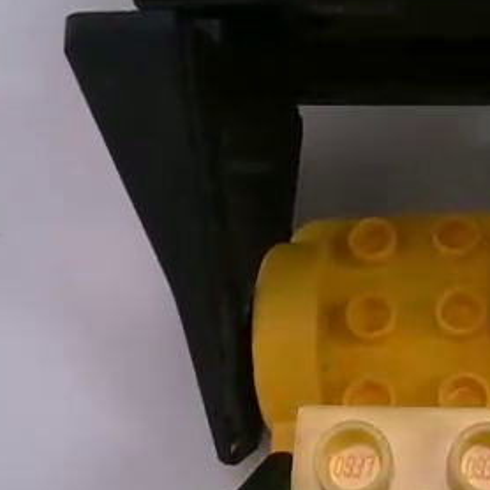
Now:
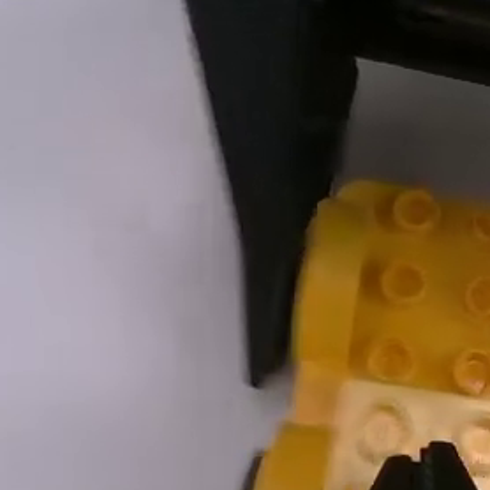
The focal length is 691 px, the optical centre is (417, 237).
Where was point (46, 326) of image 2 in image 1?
[22, 434]
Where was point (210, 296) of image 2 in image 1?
[186, 372]
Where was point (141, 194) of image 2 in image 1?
[107, 282]
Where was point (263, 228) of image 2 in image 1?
[204, 281]
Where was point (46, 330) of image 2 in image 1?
[22, 438]
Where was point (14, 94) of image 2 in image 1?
out of view
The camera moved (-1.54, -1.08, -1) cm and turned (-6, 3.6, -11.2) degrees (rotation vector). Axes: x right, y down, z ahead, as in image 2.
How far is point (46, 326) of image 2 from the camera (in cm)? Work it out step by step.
Same point in image 1: (22, 434)
Lens distortion: too large to triangulate
Depth by eye ≈ 15.0 cm
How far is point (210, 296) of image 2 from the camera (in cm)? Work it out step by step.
Same point in image 1: (186, 372)
Lens distortion: small
Corrected for the turn = (186, 372) rotated by (6, -3.6, 11.2) degrees = (125, 249)
Parallax in x = 125 − 210 = -85 px
Pixels from centre = 125 − 417 = -292 px
Depth = (focal length × move right − pixels from centre × move ahead) ÷ parallax = (691 × (-1.54) − (-292) × (-1)) ÷ (-85) = (-1064.14 − 292) ÷ (-85) = -1356.14 ÷ (-85) = 16.0 cm
